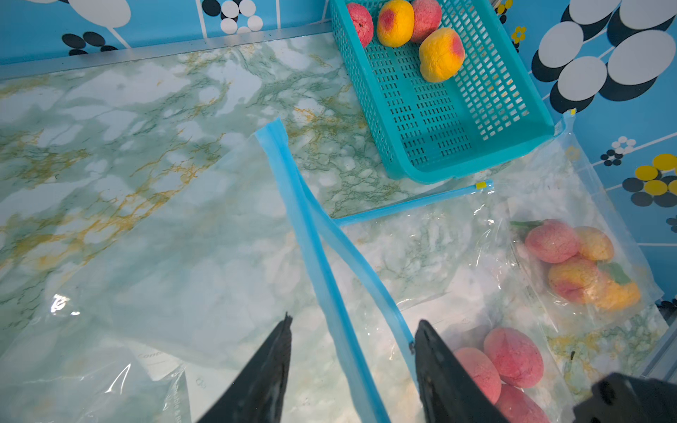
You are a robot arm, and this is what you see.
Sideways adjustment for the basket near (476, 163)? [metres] From here, 0.158 meters right.
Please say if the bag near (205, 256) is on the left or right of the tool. Left for the bag near (205, 256).
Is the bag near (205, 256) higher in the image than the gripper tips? Yes.
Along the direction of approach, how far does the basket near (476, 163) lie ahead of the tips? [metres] 0.219 meters or so.
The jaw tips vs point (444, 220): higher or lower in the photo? The jaw tips are lower in the photo.
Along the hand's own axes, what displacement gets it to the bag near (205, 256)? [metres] It's 0.174 meters left, 0.099 meters down and 0.163 meters forward in the gripper's frame.
